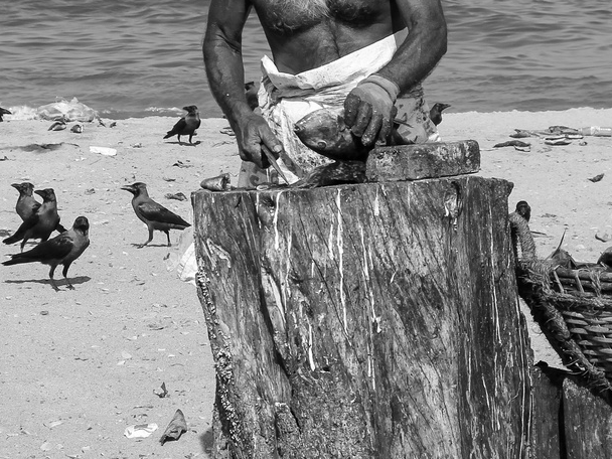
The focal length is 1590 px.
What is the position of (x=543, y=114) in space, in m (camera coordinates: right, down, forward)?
(2.00, -0.98, 13.50)

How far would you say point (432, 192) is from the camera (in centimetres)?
384

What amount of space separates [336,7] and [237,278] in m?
1.01

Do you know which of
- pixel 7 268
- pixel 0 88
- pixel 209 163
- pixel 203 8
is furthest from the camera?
pixel 203 8

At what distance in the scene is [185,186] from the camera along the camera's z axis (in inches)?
415

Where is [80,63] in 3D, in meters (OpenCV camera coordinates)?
(-2.46, -1.80, 17.22)

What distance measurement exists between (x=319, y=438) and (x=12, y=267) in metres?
4.79

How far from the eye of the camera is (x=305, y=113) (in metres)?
4.54

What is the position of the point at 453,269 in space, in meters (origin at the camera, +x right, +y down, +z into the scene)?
(0.36, 0.10, 3.90)

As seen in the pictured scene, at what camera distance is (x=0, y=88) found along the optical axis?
52.8 ft

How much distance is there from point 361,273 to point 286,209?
239 millimetres

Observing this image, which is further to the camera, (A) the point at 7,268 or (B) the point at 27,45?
(B) the point at 27,45

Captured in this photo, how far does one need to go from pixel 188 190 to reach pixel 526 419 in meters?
6.39

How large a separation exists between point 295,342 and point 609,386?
884 millimetres

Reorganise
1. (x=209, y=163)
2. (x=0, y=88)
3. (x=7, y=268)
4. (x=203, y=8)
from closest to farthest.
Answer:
(x=7, y=268) → (x=209, y=163) → (x=0, y=88) → (x=203, y=8)

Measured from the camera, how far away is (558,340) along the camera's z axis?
168 inches

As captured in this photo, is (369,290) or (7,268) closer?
(369,290)

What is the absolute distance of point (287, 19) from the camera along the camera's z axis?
4.63 meters

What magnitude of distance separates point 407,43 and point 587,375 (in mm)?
1014

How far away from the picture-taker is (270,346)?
399cm

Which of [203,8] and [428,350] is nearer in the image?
[428,350]

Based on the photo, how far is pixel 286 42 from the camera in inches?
185

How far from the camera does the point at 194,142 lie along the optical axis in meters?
12.2
